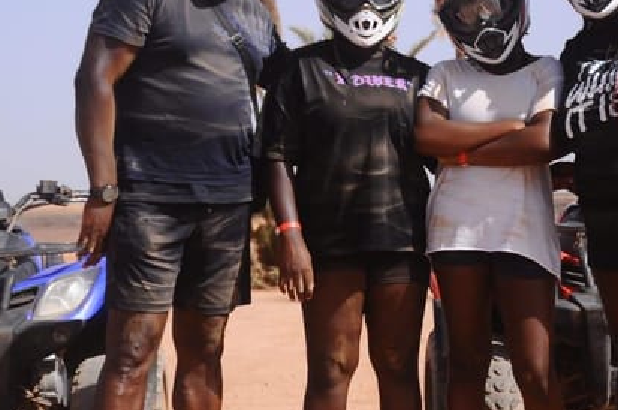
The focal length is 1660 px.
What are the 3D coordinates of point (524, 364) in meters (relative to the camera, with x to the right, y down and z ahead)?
(0.80, 0.59, 6.09)

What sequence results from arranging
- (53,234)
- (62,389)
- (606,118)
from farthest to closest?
(53,234) → (62,389) → (606,118)

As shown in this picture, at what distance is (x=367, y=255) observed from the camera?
20.2 feet

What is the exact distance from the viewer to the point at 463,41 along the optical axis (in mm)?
6246

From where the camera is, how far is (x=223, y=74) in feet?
19.9

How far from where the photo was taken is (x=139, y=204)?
19.7ft

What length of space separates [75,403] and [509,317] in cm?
186

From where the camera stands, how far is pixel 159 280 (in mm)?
6023

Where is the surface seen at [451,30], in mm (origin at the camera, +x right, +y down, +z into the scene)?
(537, -659, 6257)

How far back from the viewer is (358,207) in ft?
20.0

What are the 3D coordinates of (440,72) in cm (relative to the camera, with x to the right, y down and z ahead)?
(50, -50, 625)

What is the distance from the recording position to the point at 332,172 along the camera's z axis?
240 inches

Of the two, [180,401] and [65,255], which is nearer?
[180,401]

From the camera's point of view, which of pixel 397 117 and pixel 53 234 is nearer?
pixel 397 117

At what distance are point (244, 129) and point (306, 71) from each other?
1.04 ft

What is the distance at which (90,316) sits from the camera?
7120mm

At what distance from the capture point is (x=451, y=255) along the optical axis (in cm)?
613

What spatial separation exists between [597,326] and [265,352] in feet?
29.4

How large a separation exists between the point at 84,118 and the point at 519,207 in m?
1.62

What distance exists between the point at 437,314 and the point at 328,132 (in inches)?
66.9

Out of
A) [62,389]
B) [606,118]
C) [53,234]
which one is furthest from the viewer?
[53,234]

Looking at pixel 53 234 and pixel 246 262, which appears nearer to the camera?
pixel 246 262

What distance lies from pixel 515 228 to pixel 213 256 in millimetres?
1118
